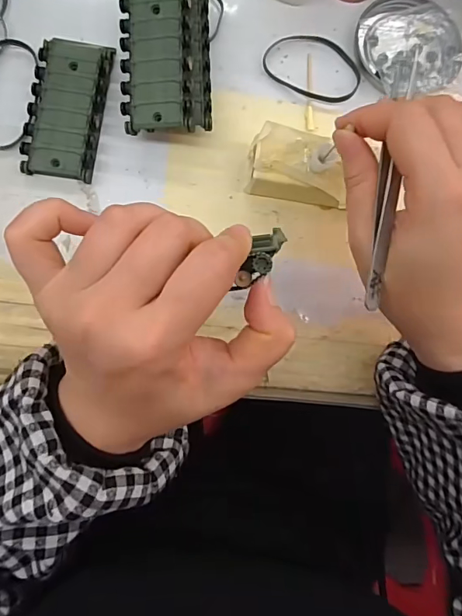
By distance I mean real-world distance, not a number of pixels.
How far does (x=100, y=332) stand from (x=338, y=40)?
275 millimetres

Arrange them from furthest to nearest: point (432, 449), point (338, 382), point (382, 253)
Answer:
point (338, 382), point (432, 449), point (382, 253)

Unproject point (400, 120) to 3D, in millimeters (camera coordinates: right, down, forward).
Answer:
(74, -82, 183)

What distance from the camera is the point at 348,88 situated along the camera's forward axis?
297 millimetres

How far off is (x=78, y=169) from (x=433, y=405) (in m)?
0.241

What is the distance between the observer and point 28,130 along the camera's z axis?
0.858ft

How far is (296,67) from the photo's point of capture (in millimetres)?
295

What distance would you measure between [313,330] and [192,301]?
148 millimetres

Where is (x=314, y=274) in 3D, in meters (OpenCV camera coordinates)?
(0.055, -0.023, 0.291)

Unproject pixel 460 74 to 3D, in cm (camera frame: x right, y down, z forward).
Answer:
(16.6, -16.9, 29.8)

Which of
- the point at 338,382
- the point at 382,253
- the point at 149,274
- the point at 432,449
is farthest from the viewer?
the point at 338,382

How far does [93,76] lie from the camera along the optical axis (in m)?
0.269

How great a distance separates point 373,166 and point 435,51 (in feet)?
0.554

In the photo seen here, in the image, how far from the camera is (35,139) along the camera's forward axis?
264mm

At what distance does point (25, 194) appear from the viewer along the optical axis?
275mm

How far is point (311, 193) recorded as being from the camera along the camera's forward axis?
0.261 metres

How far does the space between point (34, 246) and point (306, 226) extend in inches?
7.10

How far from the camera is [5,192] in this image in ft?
0.898

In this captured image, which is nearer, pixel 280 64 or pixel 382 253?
pixel 382 253

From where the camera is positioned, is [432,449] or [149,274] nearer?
[149,274]

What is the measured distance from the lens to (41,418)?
0.204m

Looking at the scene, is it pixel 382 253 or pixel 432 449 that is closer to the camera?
pixel 382 253

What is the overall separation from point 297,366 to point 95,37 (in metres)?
0.260
